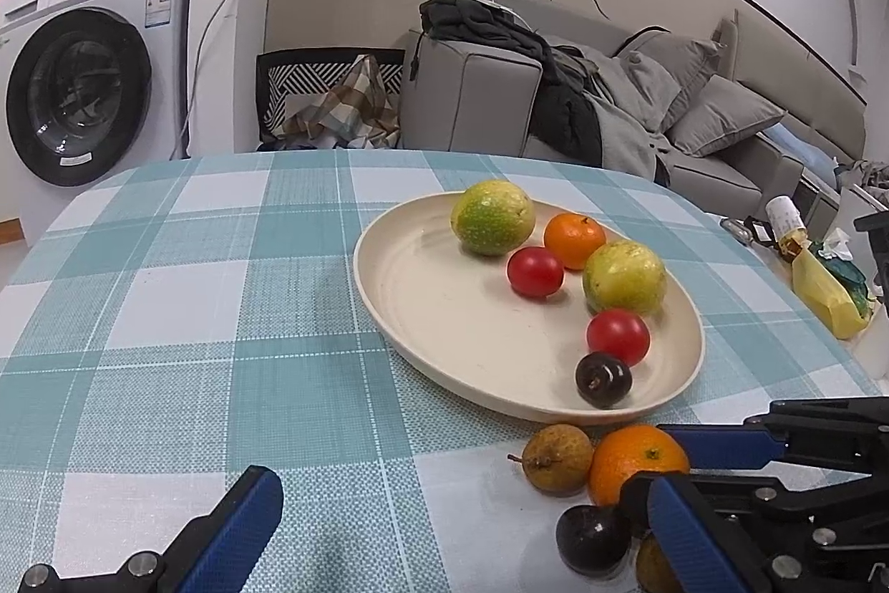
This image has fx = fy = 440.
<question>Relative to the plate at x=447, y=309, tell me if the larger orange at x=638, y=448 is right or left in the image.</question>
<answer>right</answer>
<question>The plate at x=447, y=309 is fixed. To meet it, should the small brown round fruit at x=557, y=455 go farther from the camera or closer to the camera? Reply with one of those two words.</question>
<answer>farther</answer>
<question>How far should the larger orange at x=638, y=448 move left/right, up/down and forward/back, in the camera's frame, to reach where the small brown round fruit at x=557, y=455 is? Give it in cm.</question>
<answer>left: 3 centimeters, then down: 0 centimeters, then forward: 0 centimeters</answer>
